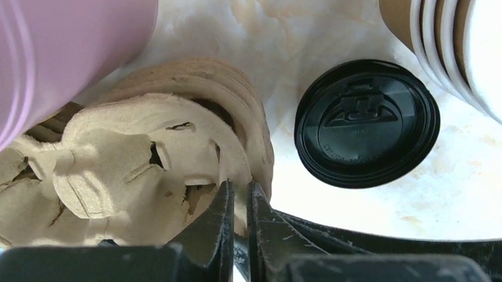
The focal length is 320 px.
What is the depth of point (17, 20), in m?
0.10
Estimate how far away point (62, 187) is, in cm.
16.9
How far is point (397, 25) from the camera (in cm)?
17.0
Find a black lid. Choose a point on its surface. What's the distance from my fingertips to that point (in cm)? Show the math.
Where the fingertips would meet: pixel (241, 189), depth ≈ 14.9 cm
Black lid: pixel (369, 114), depth ≈ 21.8 cm
Forward = object depth - fingertip depth = 21.8 - 14.9 = 6.9 cm
Right of the fingertips ≈ 8.7 cm
Down from the fingertips ≈ -4.2 cm
Total distance = √(forward² + right² + down²) = √(6.9² + 8.7² + (-4.2)²) = 11.9 cm
